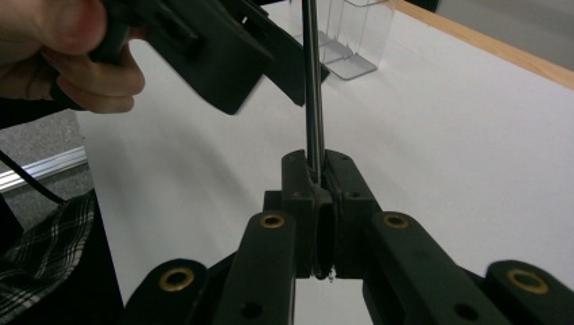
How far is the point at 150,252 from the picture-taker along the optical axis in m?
0.21

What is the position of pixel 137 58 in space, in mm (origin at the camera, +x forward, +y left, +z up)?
(370, 189, 131)

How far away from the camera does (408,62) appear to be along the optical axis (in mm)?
383

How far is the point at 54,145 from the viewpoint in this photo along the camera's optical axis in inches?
46.17

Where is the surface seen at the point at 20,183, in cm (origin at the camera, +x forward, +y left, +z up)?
(102.3, 93.0, -7.5)

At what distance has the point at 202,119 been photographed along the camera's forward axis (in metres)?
0.30

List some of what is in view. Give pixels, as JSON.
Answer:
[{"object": "handle", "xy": [312, 102]}]

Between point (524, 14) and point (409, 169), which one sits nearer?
point (409, 169)

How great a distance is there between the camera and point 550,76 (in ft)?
1.34

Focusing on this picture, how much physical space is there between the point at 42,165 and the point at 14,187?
4.61 inches

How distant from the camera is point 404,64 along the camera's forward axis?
38.1cm

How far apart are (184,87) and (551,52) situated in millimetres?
1808

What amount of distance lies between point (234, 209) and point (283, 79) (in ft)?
0.38

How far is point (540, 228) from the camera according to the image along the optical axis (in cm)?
22.4

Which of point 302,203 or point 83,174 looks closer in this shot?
point 302,203

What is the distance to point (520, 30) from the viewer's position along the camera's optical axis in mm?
1437

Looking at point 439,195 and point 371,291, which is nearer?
point 371,291

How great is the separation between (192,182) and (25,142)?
4.421 ft
